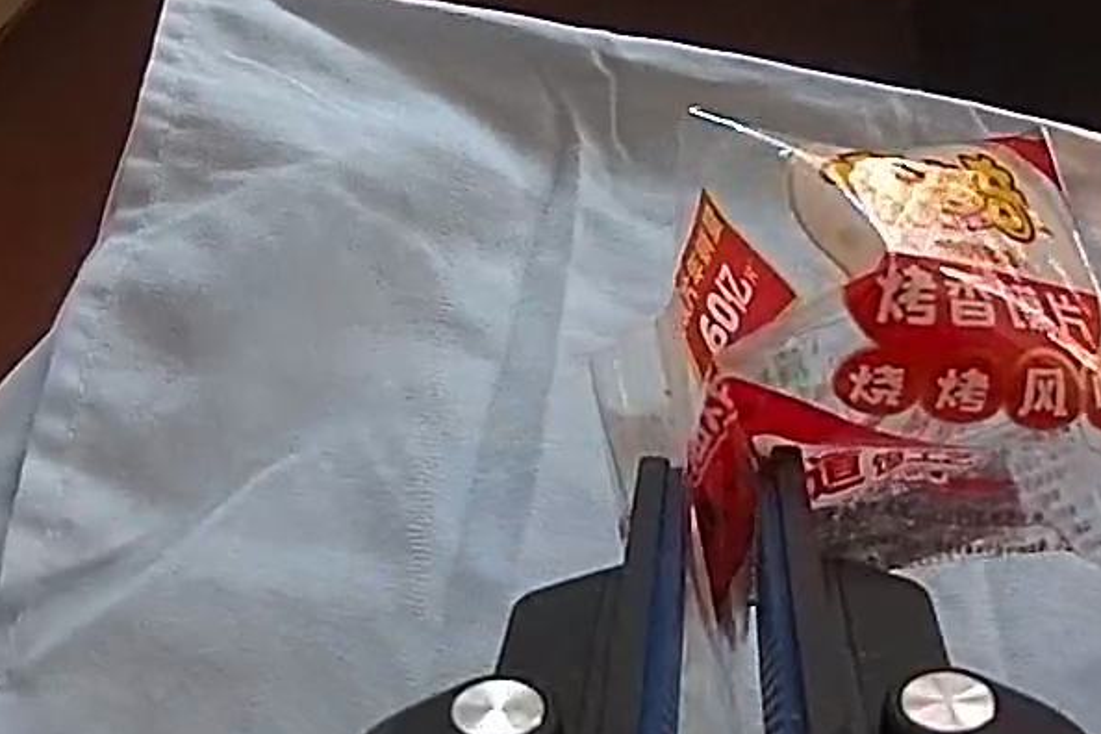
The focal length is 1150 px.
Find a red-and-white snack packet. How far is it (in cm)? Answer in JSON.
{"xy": [892, 314], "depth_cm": 11.6}
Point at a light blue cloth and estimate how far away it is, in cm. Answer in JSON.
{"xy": [284, 464], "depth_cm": 19.0}
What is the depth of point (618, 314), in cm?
23.7
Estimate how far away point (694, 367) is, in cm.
12.6
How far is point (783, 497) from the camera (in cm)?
10.8
